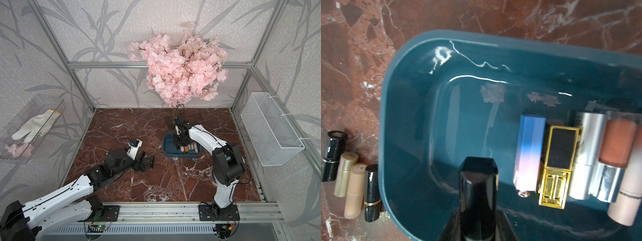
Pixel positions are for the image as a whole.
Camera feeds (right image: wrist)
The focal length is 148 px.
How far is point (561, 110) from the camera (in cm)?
14.4
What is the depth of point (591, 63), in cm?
8.3
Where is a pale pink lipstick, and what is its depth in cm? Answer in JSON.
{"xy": [637, 172], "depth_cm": 12.5}
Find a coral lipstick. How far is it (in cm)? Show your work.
Location: (616, 148)
Edge pixels: (598, 198), (625, 112)
Span in pixels = √((625 - 598)² + (198 - 112)²) = 90 px
True span ≈ 7.4 cm
Depth = focal length · true span / span in pixels = 148 · 7.4 / 90 = 12.2 cm
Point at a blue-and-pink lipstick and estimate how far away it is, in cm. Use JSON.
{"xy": [527, 154], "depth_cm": 14.3}
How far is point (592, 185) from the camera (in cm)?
13.4
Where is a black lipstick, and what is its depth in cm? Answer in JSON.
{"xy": [477, 188], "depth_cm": 6.9}
